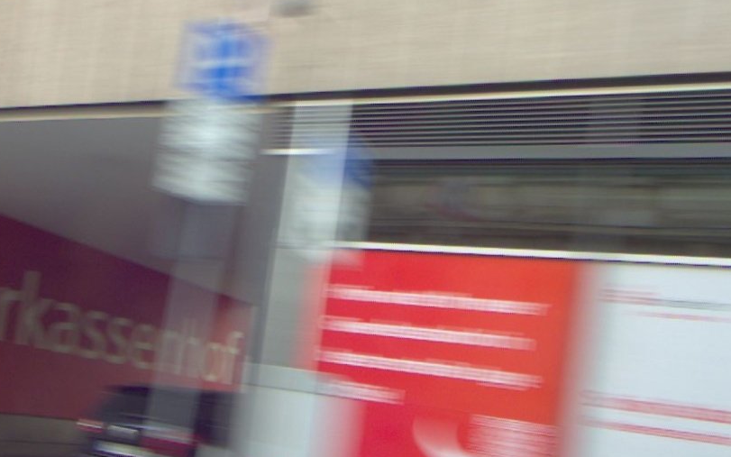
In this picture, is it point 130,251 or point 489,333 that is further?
point 130,251

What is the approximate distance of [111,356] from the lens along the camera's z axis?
18479 mm

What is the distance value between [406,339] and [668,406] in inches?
78.6

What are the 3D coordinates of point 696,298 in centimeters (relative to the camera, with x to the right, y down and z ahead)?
(231, 51, 687)

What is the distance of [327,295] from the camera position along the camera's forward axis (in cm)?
785

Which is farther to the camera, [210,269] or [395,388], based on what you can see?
[395,388]

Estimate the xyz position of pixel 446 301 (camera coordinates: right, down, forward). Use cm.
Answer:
(64, 59, 749)

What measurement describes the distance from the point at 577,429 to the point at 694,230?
10.5 ft

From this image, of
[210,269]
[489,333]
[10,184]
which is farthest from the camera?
[10,184]

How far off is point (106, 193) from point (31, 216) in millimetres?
3446

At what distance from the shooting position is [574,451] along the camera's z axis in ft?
22.1

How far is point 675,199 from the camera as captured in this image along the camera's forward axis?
8173mm

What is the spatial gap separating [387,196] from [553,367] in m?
2.89

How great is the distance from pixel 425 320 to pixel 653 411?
5.96 ft

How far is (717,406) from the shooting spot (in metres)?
6.62

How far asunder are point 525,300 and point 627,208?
1.94 m

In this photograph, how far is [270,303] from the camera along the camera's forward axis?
26.3 ft

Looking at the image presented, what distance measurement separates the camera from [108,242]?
16.8 meters

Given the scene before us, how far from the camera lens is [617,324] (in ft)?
22.9

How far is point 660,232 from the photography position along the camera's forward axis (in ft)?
30.6

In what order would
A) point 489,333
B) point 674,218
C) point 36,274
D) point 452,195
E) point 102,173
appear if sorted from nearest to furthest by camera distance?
point 489,333 < point 674,218 < point 452,195 < point 102,173 < point 36,274

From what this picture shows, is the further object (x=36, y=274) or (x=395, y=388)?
(x=36, y=274)

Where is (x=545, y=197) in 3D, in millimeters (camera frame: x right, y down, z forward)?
(1613, -237, 8749)
